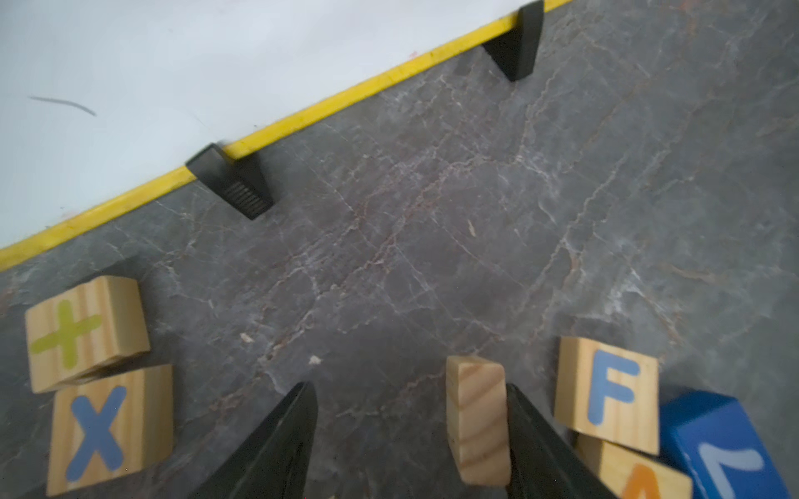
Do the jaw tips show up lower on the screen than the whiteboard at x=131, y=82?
Yes.
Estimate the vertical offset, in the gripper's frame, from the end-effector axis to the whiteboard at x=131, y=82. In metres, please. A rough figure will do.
0.09 m up.
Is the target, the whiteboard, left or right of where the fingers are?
Left.
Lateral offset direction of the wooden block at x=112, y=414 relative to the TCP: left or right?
Left.
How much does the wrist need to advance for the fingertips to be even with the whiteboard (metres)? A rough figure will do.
0.03 m.
